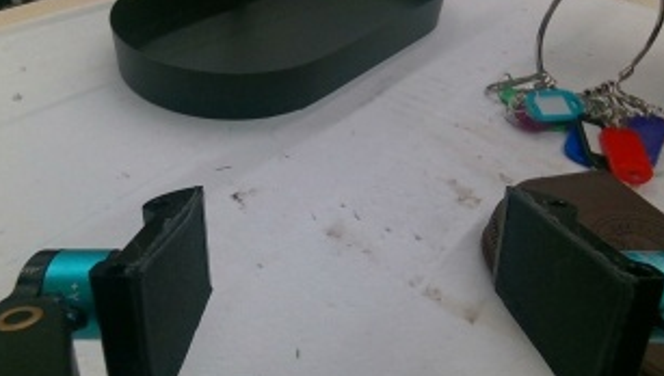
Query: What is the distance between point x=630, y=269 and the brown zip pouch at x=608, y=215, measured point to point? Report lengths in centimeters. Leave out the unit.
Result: 15.5
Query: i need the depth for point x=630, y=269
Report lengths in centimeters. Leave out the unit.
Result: 7.1
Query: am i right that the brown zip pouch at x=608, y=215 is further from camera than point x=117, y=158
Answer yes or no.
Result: no
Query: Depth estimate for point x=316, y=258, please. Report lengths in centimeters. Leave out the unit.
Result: 20.6
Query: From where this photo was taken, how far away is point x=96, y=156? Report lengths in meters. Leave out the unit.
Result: 0.239
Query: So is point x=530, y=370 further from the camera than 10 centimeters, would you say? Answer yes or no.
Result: yes
